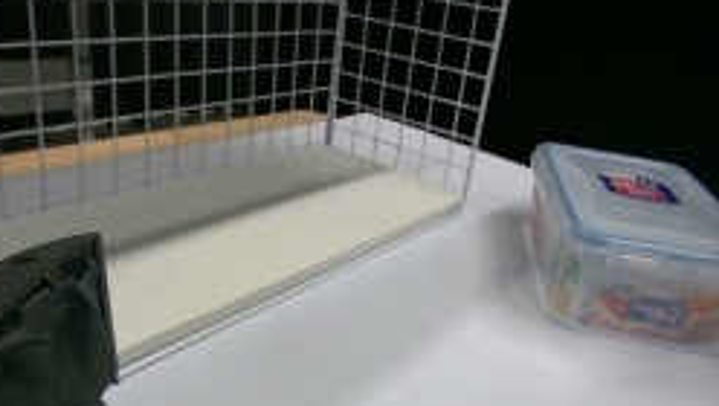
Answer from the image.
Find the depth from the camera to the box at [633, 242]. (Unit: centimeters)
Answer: 35.1 centimeters
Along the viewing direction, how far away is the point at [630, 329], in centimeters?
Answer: 37.8 centimeters
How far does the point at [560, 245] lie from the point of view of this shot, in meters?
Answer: 0.373 meters
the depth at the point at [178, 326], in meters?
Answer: 0.311 meters
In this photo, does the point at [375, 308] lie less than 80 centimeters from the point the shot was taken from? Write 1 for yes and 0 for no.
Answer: 1
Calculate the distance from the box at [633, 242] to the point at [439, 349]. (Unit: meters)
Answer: 0.125 meters
